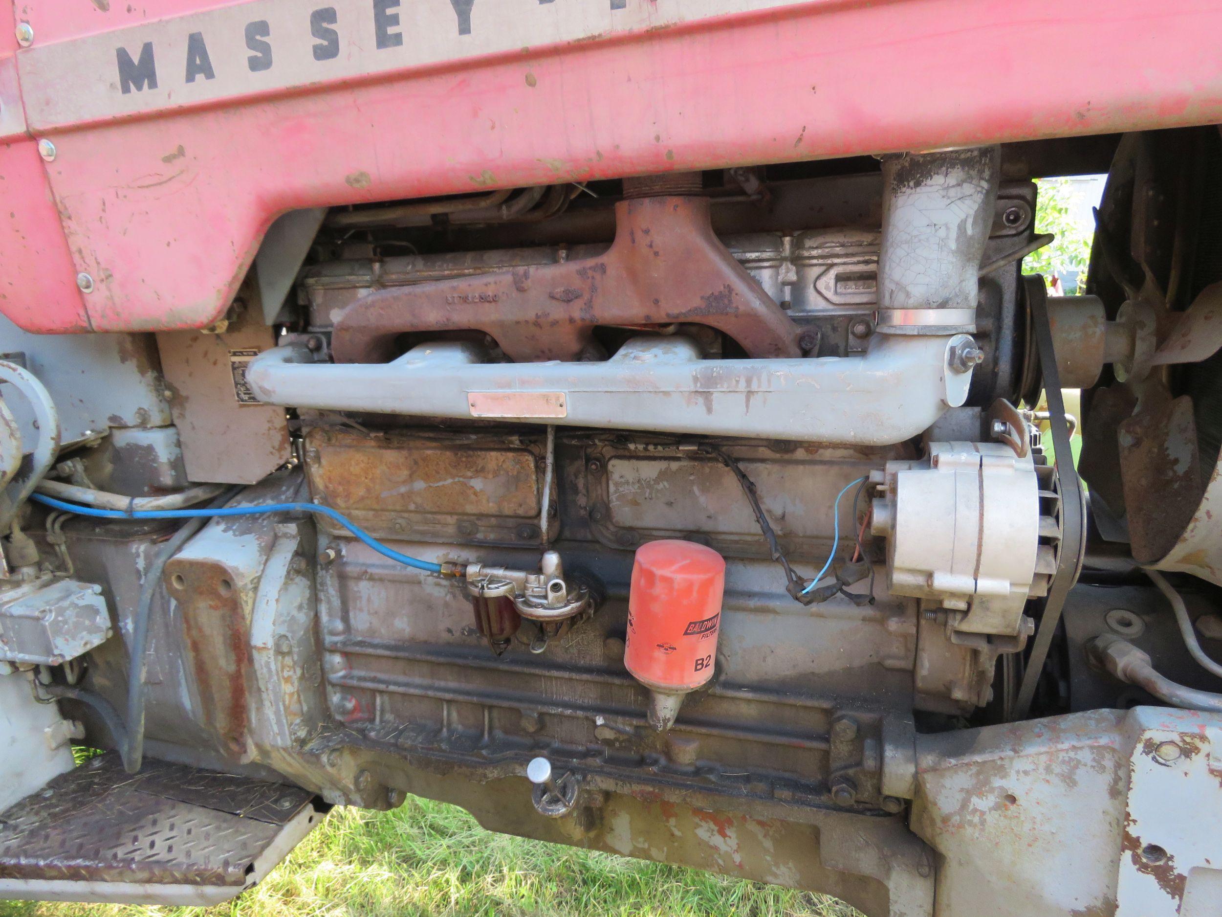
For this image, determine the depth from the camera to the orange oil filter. approx. 81.9 centimetres
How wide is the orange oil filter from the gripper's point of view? approx. 8.7 centimetres
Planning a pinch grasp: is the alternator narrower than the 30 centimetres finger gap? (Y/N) Y
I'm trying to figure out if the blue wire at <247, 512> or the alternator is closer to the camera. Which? the alternator
